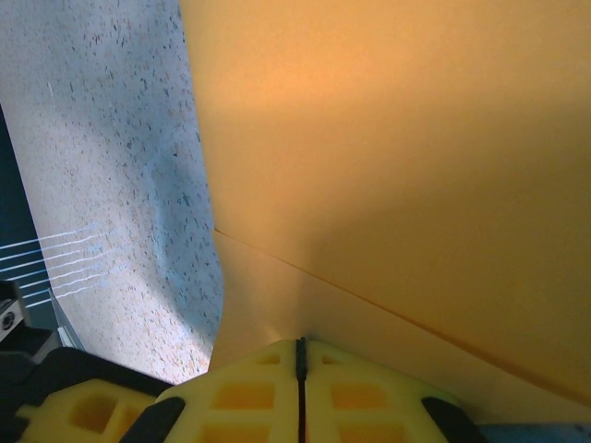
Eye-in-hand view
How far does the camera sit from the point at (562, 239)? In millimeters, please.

roughly 46 millimeters

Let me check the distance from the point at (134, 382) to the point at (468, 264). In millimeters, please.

roughly 97 millimeters

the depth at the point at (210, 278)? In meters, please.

roughly 0.13 meters

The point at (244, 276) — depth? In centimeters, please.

roughly 11 centimeters

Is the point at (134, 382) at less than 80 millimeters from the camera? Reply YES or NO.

NO

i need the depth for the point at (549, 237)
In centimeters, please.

roughly 5 centimeters

